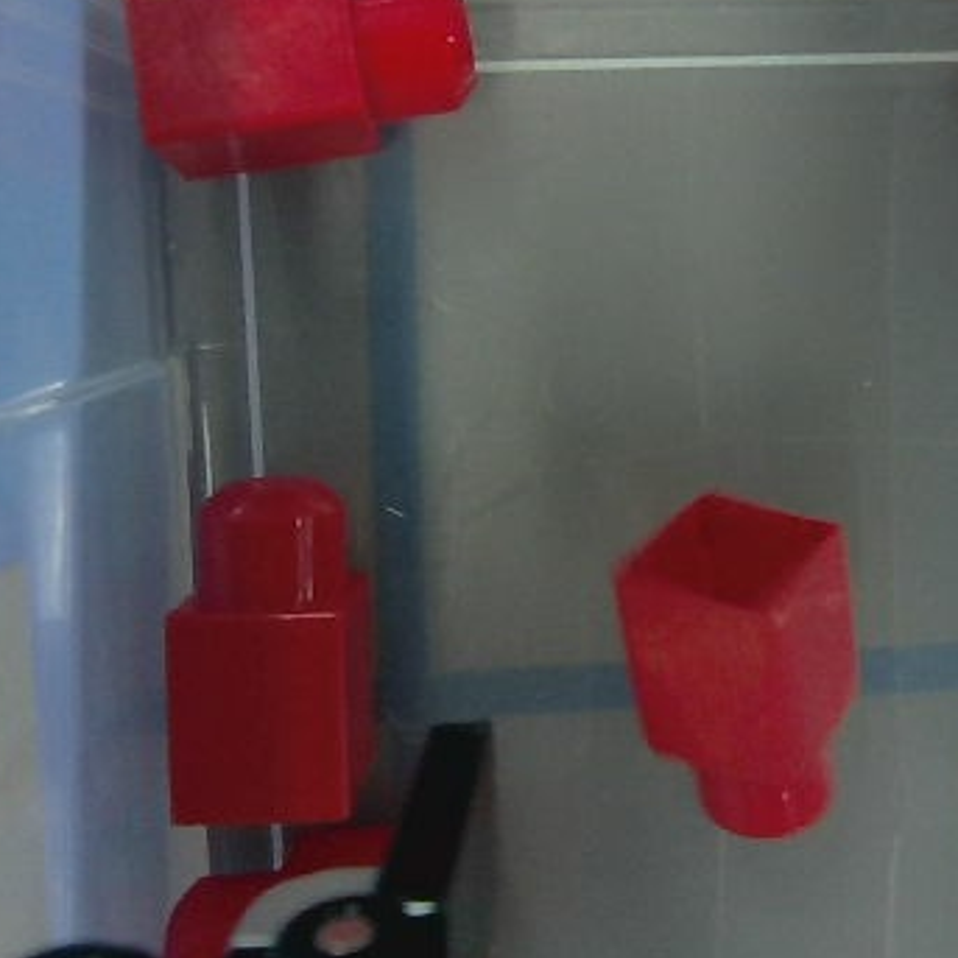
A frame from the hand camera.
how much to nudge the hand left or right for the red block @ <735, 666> right: 4 mm
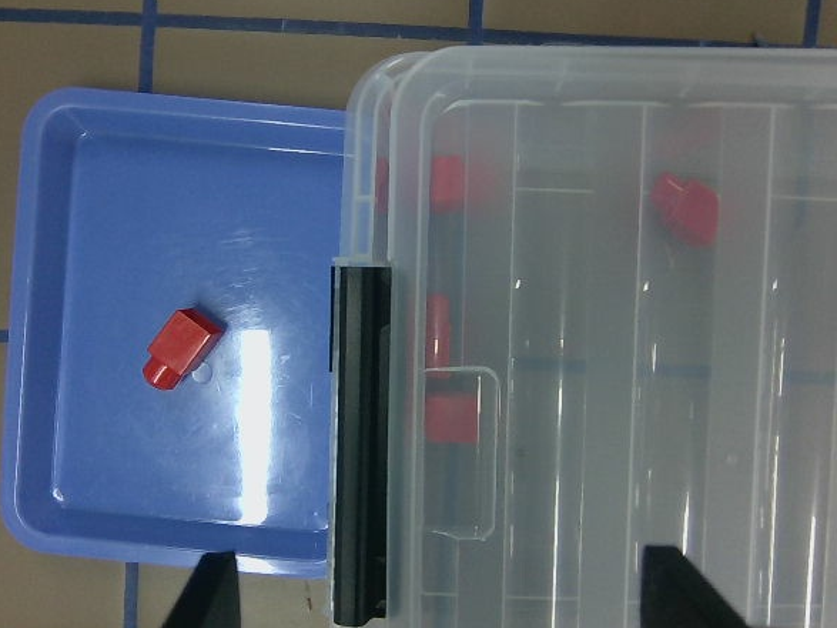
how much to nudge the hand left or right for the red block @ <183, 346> left: 154 mm
